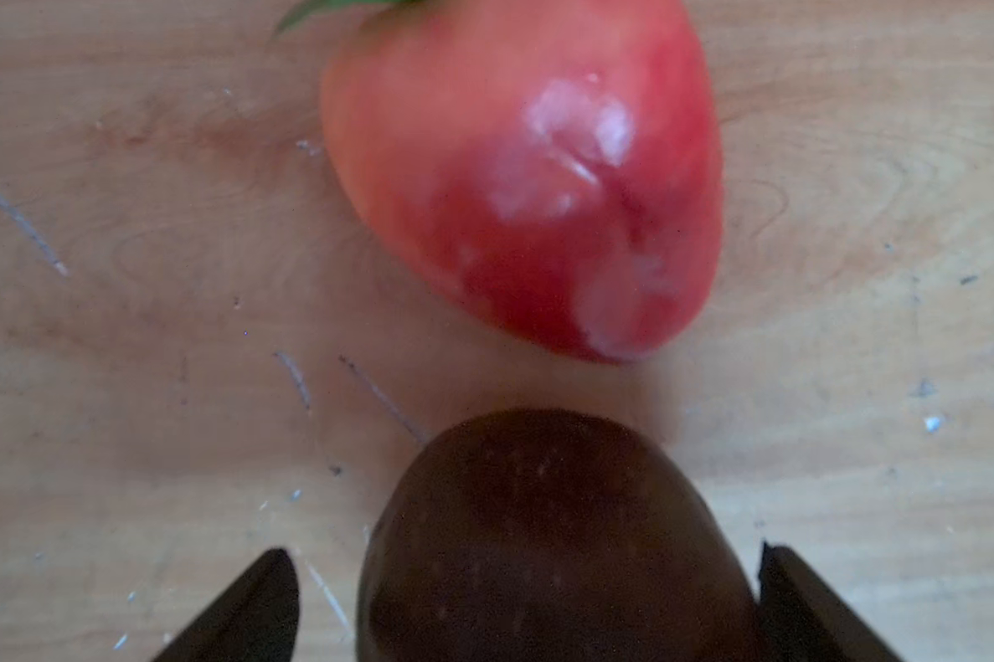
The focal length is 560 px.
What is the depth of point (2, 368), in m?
0.12
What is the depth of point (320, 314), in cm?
12.1
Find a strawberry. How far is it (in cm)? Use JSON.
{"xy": [526, 138], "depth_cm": 7.3}
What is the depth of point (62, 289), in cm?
12.0
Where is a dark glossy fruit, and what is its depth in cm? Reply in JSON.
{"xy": [559, 598], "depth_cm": 6.8}
